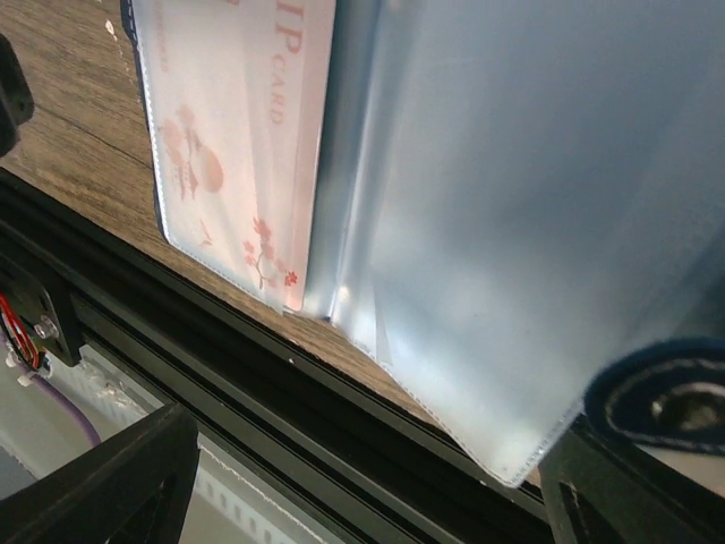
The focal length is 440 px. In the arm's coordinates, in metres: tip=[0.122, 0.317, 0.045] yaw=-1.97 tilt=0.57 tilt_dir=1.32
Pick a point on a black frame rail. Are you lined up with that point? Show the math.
Black frame rail: at (370, 470)
Spot straight below the gripper: (409, 379)
Offset right in the picture ≈ -0.021 m
Offset up in the picture ≈ -0.069 m
Picture right, in the arm's axes = (cos(yaw), sin(yaw)) = (cos(-1.97), sin(-1.97)) = (-0.389, -0.921)
Picture up, in the arm's axes = (-sin(yaw), cos(yaw)) = (0.921, -0.389)
Move = offset right × picture right + offset up × picture up = -0.021 × (-0.389, -0.921) + (-0.069) × (0.921, -0.389) = (-0.055, 0.046) m
New position = tip + move = (0.122, 0.317) + (-0.055, 0.046) = (0.067, 0.363) m
Distance to move = √((-0.055)² + 0.046²) = 0.072 m
Lined up (within 0.02 m)? 0.072 ≥ 0.02, so no
